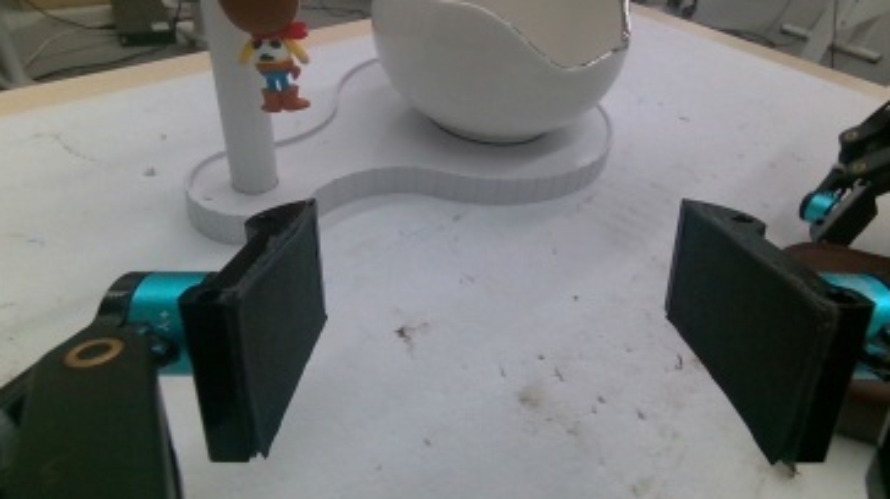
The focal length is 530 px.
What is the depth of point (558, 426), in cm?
17.4
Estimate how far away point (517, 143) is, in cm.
28.4
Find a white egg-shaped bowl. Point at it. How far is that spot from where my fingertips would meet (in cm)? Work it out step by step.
Where the fingertips would meet: at (498, 259), depth ≈ 11.2 cm
White egg-shaped bowl: at (502, 23), depth ≈ 21.8 cm
Forward = object depth − fingertip depth = 21.8 − 11.2 = 10.6 cm
Right of the fingertips ≈ 1.2 cm
Down from the fingertips ≈ -9.1 cm
Distance = √(forward² + right² + down²) = √(10.6² + 1.2² + (-9.1)²) = 14.0 cm
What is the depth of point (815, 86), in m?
0.457
